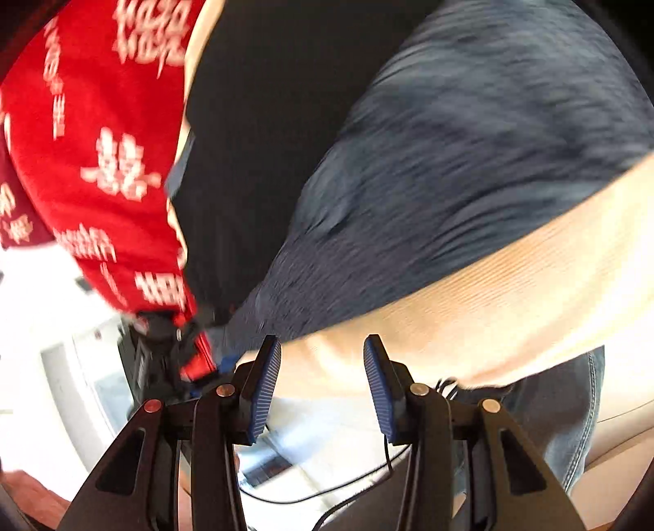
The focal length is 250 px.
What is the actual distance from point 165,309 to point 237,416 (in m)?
1.540

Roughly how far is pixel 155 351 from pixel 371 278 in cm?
17.5

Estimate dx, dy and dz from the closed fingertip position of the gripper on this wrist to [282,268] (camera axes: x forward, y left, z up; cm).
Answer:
(1.5, 2.3, 4.2)

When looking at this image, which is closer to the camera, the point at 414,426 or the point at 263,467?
the point at 414,426

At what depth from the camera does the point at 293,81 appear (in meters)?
0.080

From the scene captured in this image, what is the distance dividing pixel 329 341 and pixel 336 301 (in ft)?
0.249

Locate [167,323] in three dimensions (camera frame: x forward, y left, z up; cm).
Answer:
(124.3, 88.6, -26.3)

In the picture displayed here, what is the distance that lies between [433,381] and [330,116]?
0.522ft

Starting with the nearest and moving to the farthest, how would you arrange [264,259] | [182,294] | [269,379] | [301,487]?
1. [269,379]
2. [264,259]
3. [182,294]
4. [301,487]

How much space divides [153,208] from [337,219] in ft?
2.097

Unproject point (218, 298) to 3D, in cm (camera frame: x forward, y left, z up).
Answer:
(27.9, 12.0, -2.5)

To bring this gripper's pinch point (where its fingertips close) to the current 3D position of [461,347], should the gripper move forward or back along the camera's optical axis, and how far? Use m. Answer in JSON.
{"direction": "back", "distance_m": 0.029}

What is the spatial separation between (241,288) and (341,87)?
0.187 m

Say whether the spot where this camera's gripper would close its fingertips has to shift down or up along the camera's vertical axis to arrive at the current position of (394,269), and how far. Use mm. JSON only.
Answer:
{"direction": "up", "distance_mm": 39}

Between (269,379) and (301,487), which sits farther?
(301,487)

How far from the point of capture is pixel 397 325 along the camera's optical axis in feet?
0.389

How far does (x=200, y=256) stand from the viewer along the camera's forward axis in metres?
0.299

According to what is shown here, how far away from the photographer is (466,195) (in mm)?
52

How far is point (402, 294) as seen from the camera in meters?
0.084

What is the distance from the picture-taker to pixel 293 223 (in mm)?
119

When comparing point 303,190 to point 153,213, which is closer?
point 303,190

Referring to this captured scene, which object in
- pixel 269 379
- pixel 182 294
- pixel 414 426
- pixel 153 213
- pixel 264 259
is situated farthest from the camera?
pixel 182 294

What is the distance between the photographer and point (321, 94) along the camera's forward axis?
0.243 ft

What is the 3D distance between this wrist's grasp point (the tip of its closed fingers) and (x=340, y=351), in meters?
0.056

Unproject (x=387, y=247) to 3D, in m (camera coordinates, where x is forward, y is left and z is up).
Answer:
(0.079, -0.022, 0.010)

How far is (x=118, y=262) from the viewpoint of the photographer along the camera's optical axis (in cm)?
73.8

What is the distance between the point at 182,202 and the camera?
1.169ft
